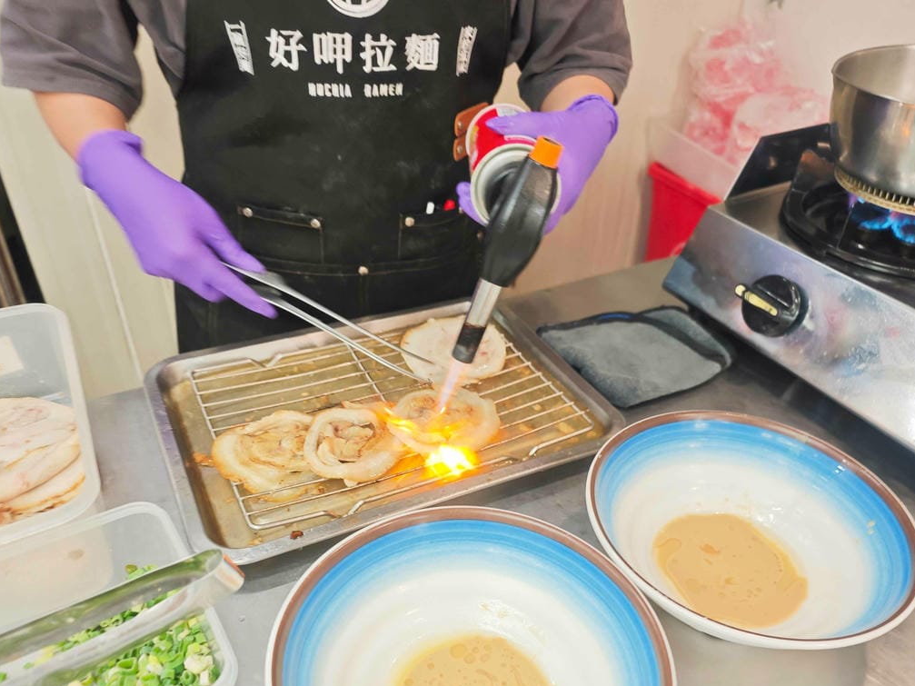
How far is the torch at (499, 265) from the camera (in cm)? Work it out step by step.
Edges: (549, 140), (464, 365)
Actual size ≈ 18.0 cm
Apparent size = sqrt((549 - 464)^2 + (365 - 140)^2) = 241 px
Focal length ≈ 720 px
Depth = focal length * actual size / apparent size = 720 * 18.0 / 241 = 53.8 cm
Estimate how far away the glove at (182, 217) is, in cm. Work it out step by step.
Edges: (110, 129), (271, 317)
Actual size ≈ 22.7 cm
Apparent size = sqrt((271 - 110)^2 + (317 - 129)^2) = 248 px
Depth = focal length * actual size / apparent size = 720 * 22.7 / 248 = 65.9 cm
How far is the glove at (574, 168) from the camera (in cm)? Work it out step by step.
Edges: (461, 208), (611, 103)
Actual size ≈ 15.7 cm
Apparent size = sqrt((611 - 461)^2 + (208 - 103)^2) = 183 px
Depth = focal length * actual size / apparent size = 720 * 15.7 / 183 = 61.8 cm
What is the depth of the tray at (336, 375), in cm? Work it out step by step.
Edges: (187, 535), (608, 402)
Actual size ≈ 38.2 cm
Apparent size = sqrt((608 - 187)^2 + (535 - 402)^2) = 442 px
Depth = focal length * actual size / apparent size = 720 * 38.2 / 442 = 62.2 cm
